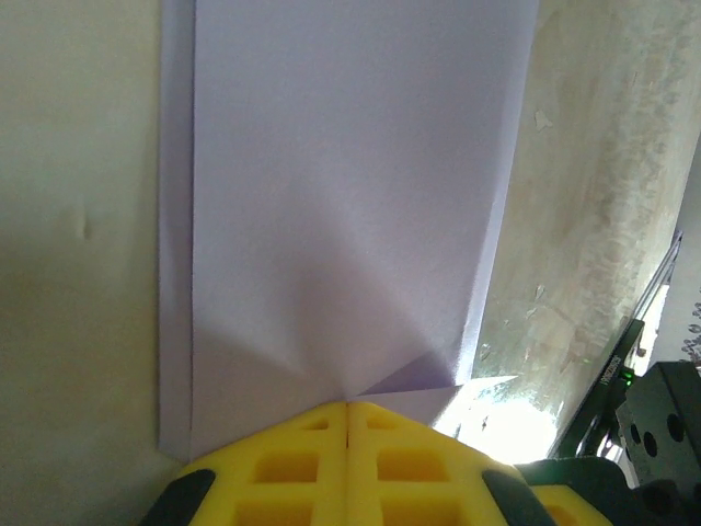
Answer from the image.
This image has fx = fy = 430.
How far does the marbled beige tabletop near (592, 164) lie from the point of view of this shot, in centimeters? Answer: 19.0 cm
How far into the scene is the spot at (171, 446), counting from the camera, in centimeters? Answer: 6.5 cm
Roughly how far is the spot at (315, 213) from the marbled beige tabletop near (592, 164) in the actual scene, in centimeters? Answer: 16.6 cm
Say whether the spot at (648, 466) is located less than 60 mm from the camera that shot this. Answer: no
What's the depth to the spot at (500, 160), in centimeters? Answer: 12.0 cm
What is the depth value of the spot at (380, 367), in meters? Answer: 0.101 m
